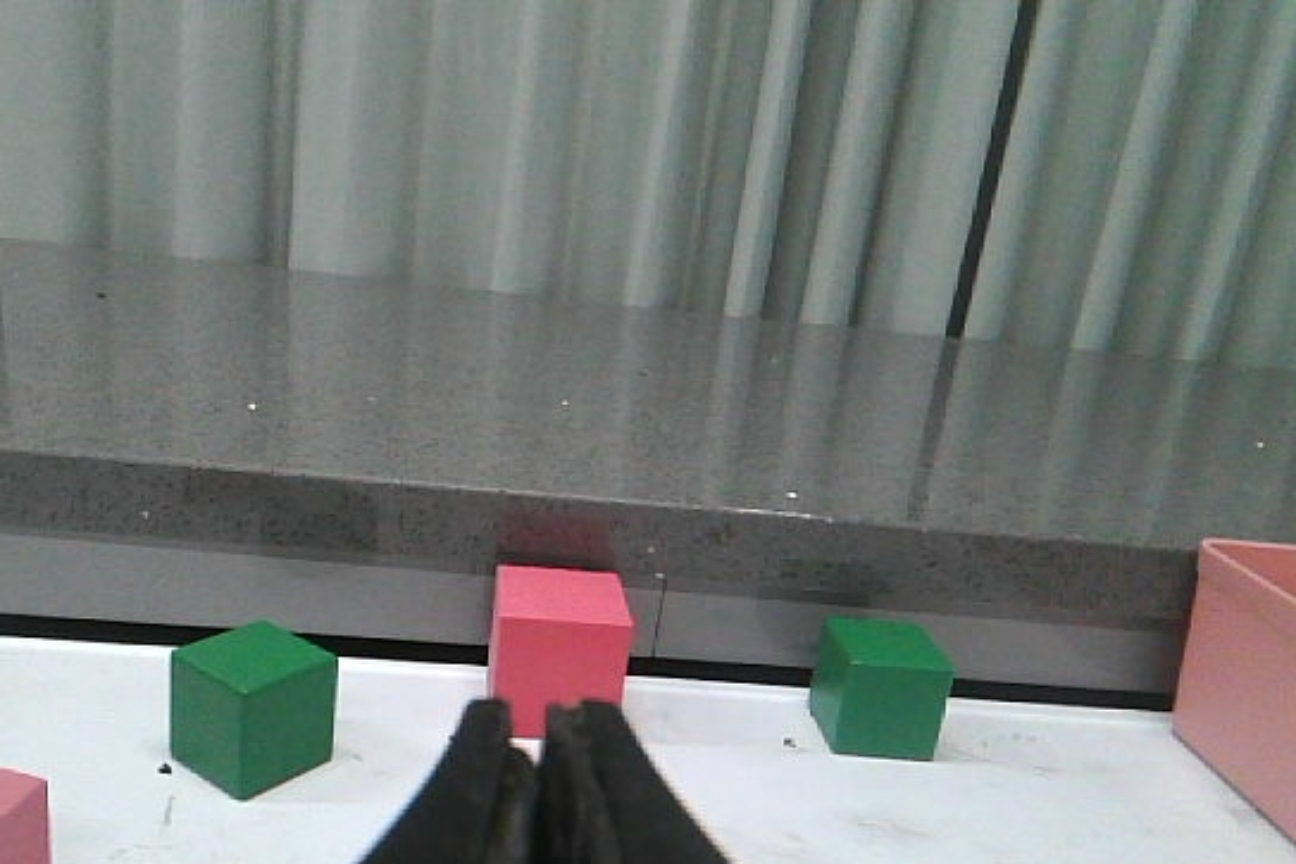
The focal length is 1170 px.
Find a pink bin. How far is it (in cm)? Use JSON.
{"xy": [1244, 712], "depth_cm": 54.7}
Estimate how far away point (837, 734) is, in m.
0.547
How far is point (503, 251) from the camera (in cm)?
114.6
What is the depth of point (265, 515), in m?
0.564
